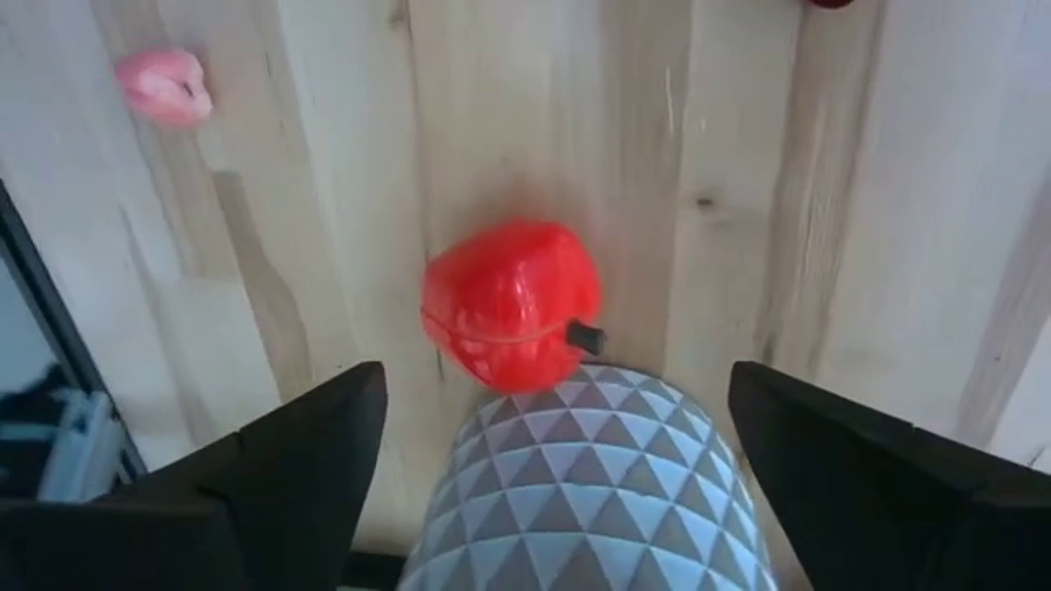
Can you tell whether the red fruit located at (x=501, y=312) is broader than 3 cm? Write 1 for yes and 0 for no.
1

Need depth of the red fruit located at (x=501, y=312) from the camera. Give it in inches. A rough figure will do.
The camera is 6 in from the red fruit located at (x=501, y=312).

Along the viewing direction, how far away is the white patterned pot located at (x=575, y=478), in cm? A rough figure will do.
Looks like 16 cm.

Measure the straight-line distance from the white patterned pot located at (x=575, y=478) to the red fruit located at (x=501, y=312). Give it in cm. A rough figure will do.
roughly 5 cm

